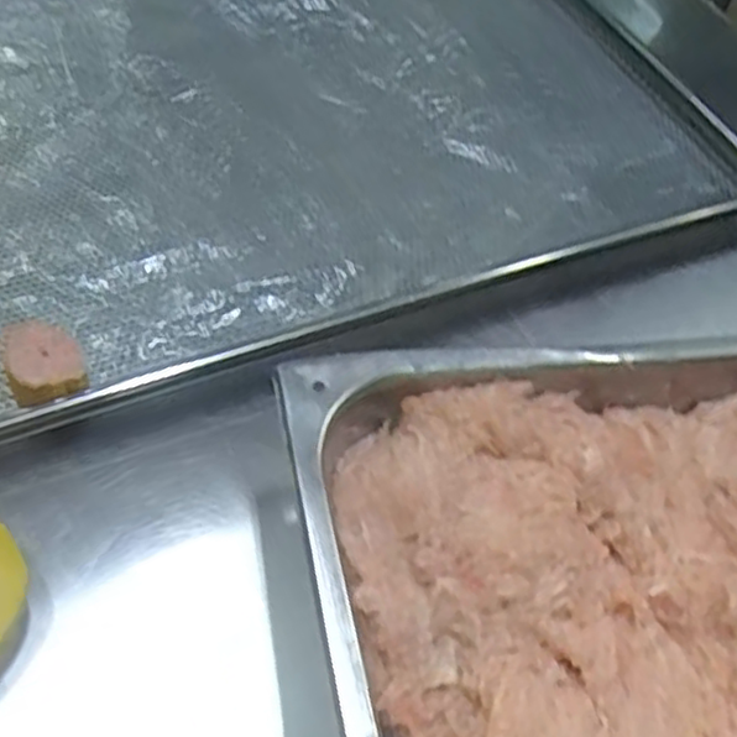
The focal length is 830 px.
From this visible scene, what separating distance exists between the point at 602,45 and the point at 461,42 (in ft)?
0.397

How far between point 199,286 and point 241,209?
0.073 m

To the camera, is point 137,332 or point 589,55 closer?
point 137,332

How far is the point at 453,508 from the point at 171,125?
1.092 feet

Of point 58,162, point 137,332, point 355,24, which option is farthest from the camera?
point 355,24

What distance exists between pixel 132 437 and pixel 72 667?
0.361ft

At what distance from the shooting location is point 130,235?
463mm

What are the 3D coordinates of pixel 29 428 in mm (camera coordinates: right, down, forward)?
(-155, 27, 364)

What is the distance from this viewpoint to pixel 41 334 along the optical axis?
37.9 centimetres

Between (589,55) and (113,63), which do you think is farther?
(589,55)

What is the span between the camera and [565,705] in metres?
0.325

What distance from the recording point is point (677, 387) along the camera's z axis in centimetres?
43.1

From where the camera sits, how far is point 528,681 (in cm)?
32.1

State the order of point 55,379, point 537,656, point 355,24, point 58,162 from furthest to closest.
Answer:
1. point 355,24
2. point 58,162
3. point 55,379
4. point 537,656

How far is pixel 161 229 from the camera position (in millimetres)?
470

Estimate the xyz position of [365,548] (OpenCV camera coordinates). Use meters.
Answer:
(-0.002, 0.072, 0.332)

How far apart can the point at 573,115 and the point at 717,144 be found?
0.339 ft

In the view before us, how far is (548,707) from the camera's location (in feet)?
1.045

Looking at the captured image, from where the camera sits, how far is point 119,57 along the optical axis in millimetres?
557

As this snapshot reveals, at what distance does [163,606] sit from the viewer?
0.377m

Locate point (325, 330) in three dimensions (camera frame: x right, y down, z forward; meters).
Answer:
(-0.023, -0.020, 0.428)

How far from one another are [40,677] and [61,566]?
0.049 metres

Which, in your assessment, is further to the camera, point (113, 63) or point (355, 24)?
point (355, 24)
